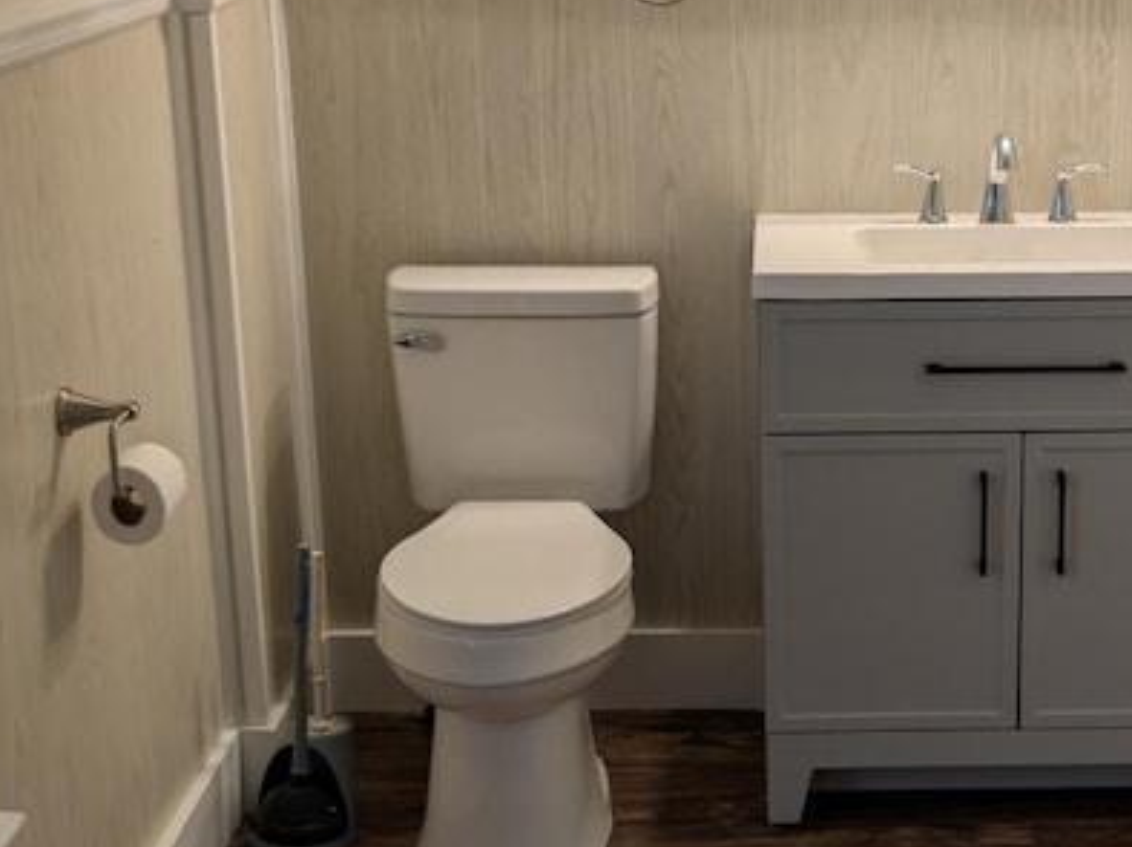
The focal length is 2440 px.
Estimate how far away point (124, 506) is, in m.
2.77
